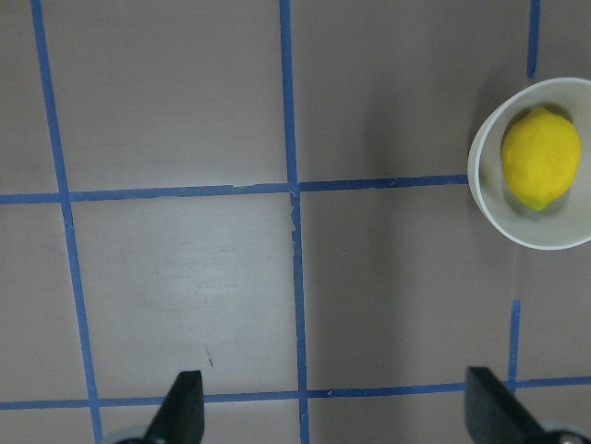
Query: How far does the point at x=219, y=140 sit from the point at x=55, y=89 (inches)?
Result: about 6.6 in
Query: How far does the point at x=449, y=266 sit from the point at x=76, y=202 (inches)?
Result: about 15.9 in
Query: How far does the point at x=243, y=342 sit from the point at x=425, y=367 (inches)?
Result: about 8.2 in
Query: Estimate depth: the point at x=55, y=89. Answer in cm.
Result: about 42.6 cm
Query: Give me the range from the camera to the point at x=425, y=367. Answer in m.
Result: about 0.488 m
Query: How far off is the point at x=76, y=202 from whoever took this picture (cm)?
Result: about 44.8 cm
